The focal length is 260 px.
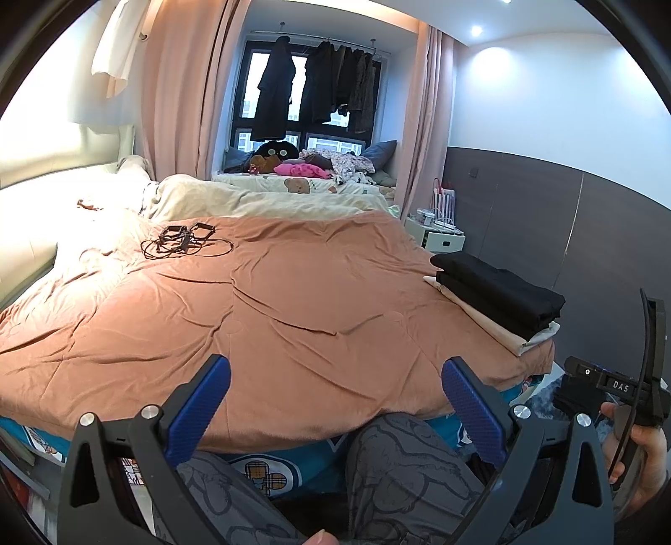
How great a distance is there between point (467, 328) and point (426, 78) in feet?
6.389

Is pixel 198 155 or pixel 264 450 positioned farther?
pixel 198 155

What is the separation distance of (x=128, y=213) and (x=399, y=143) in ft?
7.244

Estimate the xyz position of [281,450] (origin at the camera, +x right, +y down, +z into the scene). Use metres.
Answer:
(-0.065, 0.210, 0.278)

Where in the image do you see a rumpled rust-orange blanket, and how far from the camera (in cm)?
(294,294), 65.3 cm

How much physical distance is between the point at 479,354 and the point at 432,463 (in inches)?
14.45

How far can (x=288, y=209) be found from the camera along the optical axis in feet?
3.973

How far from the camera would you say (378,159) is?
2168 mm

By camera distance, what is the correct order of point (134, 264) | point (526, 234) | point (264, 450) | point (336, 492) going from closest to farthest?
point (264, 450), point (336, 492), point (134, 264), point (526, 234)

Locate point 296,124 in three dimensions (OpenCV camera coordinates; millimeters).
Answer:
(-368, -1629, 2251)

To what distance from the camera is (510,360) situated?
48.7 centimetres

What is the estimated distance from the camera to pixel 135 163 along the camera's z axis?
1.110 metres

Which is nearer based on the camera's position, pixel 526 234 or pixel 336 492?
pixel 336 492

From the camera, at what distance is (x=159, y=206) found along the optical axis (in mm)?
986

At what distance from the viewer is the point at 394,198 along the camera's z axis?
1.972 metres

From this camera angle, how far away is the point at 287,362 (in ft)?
1.398

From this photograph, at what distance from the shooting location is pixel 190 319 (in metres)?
0.494

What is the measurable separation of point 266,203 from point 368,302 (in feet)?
2.757
